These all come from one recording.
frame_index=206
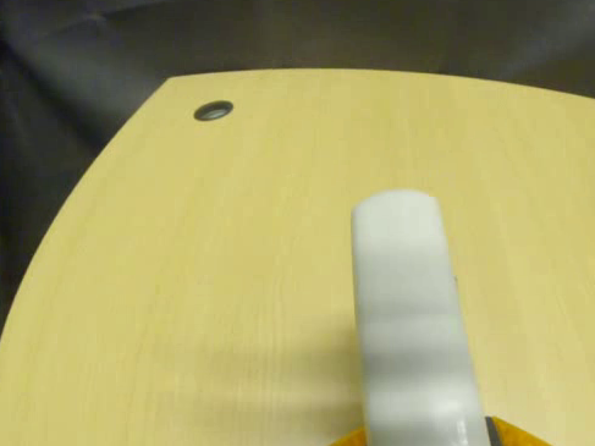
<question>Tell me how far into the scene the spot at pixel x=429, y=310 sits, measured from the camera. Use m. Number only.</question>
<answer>0.11</answer>
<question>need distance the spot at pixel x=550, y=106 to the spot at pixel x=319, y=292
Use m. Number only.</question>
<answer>0.49</answer>
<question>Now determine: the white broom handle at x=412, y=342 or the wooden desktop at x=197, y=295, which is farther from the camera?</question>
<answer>wooden desktop</answer>
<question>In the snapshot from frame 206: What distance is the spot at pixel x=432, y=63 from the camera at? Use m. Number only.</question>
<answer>0.57</answer>
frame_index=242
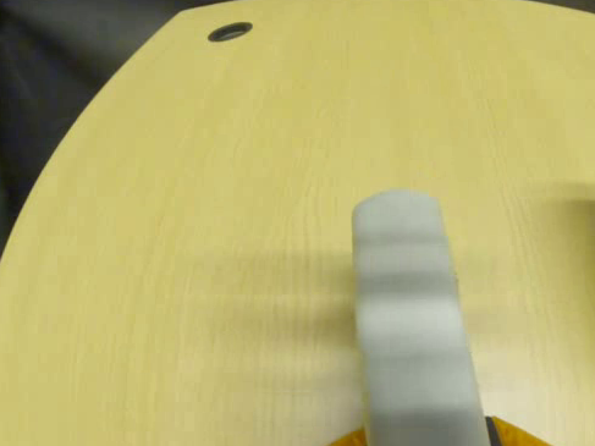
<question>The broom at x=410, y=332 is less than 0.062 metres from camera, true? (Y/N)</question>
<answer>N</answer>
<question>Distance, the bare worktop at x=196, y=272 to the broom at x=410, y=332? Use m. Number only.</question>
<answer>0.15</answer>
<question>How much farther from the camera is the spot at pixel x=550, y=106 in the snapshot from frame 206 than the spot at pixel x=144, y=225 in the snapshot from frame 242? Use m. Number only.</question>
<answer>0.23</answer>
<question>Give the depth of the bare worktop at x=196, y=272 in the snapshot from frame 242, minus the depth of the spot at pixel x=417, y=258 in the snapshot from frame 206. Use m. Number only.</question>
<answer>0.10</answer>
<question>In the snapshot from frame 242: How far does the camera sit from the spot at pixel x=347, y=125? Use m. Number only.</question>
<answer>0.28</answer>
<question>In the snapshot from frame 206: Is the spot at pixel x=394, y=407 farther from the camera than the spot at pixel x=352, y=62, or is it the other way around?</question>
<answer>spot at pixel x=352, y=62</answer>
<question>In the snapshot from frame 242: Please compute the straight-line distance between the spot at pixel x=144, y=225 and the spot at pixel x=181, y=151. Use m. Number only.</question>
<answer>0.08</answer>
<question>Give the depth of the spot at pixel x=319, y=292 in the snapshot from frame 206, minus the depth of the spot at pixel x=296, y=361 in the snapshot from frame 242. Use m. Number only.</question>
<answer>0.11</answer>
